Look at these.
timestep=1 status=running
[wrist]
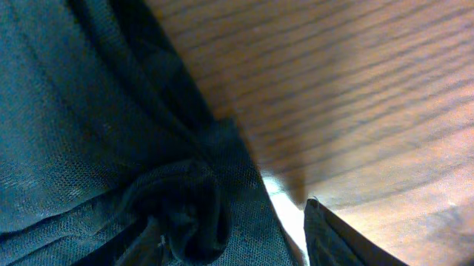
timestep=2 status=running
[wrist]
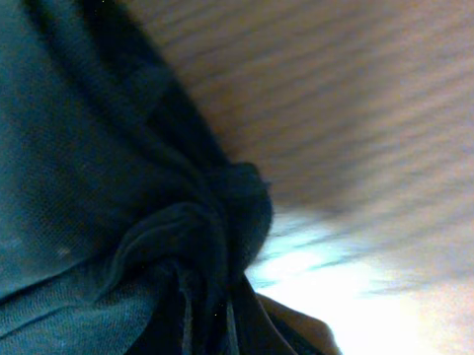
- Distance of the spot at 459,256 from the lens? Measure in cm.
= 9.7
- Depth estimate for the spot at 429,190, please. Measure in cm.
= 9.2
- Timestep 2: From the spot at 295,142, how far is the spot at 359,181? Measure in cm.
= 2.1
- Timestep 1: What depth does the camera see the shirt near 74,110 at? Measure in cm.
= 7.9
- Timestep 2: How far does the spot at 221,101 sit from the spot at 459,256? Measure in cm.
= 8.1
